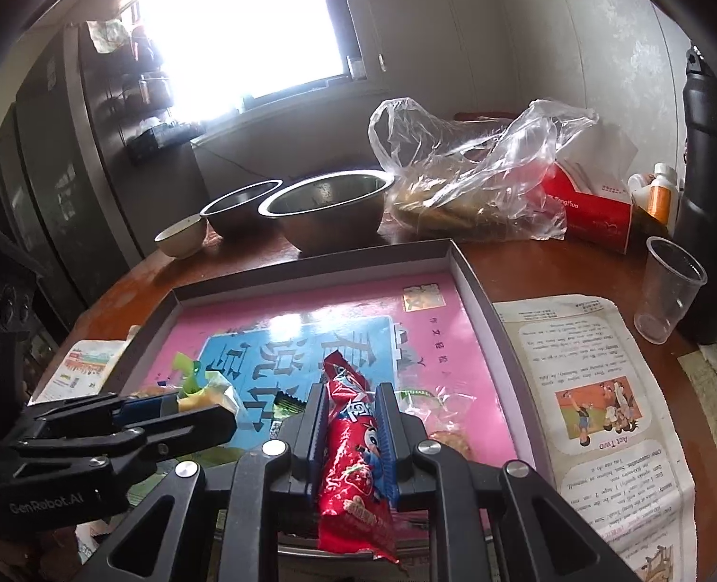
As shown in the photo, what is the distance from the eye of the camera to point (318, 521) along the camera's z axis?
0.210 ft

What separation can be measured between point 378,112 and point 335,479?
0.296m

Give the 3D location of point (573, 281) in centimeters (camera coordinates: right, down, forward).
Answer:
(21.2, -1.5, 23.0)

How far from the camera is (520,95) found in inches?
37.21

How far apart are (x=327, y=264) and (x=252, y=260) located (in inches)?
7.02

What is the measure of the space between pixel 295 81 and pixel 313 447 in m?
1.475

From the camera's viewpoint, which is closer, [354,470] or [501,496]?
[501,496]

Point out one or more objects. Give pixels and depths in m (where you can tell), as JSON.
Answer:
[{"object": "red strawberry snack stick", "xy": [353, 455], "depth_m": 0.084}, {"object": "clear cup", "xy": [666, 289]}, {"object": "red tissue box", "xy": [590, 209], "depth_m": 0.258}]

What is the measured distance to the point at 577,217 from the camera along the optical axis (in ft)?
0.902

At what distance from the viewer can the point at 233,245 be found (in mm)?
470

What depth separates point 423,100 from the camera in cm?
104.2

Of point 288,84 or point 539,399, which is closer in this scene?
point 539,399

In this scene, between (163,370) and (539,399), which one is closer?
(539,399)

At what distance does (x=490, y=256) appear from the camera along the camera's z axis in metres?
0.289

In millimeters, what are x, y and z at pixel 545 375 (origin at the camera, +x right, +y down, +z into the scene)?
(126, 54, 160)

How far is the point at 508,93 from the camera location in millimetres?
975

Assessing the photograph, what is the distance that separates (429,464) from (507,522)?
0.029 m

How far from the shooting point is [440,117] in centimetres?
108.3
